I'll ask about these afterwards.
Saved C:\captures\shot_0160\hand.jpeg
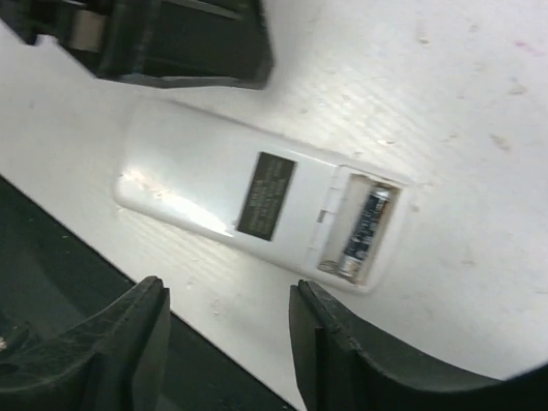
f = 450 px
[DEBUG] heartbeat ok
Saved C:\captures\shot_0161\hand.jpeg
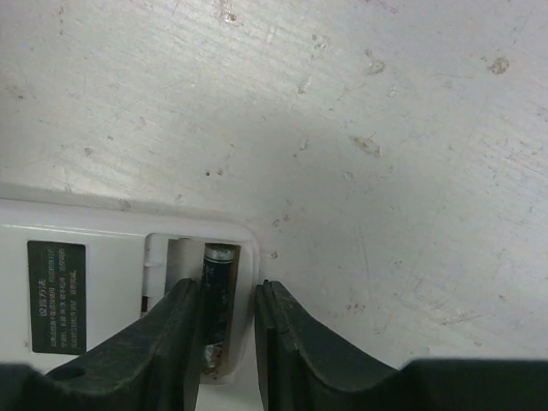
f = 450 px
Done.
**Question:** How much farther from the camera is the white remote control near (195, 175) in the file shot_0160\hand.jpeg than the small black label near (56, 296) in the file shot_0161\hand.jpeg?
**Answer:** 7.0 centimetres.

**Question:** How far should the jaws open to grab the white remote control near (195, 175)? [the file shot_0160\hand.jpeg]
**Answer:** Approx. 5.3 centimetres.

